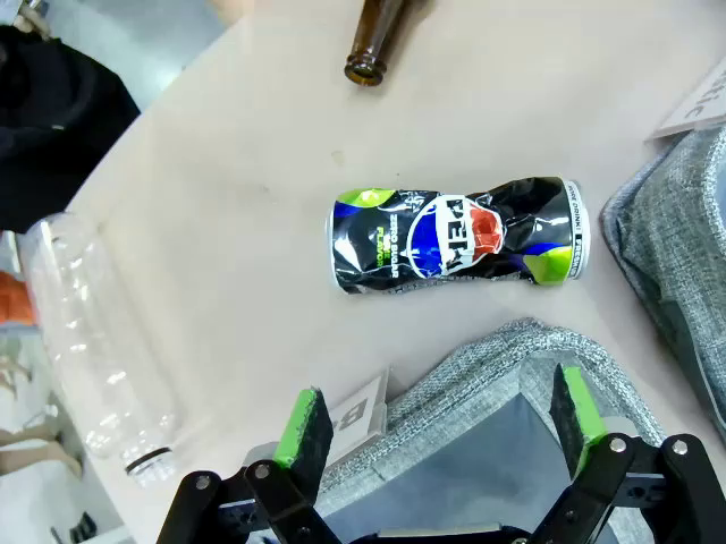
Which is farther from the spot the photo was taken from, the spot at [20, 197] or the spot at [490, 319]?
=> spot at [20, 197]
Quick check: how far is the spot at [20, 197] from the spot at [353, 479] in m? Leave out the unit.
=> 0.643
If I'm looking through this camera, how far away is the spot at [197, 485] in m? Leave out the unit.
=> 0.091
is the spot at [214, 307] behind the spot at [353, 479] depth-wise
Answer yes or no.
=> yes
